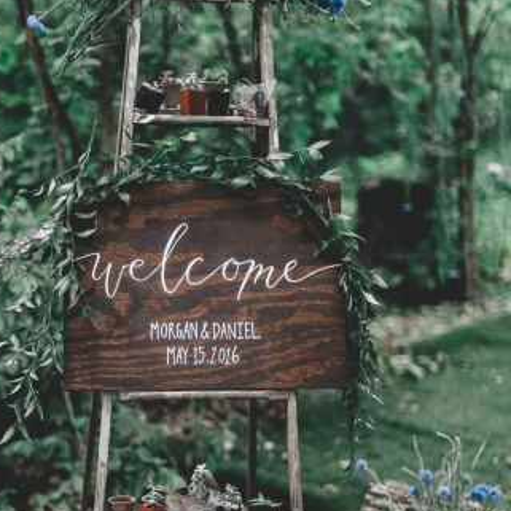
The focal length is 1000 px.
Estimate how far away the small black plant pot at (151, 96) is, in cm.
337.9
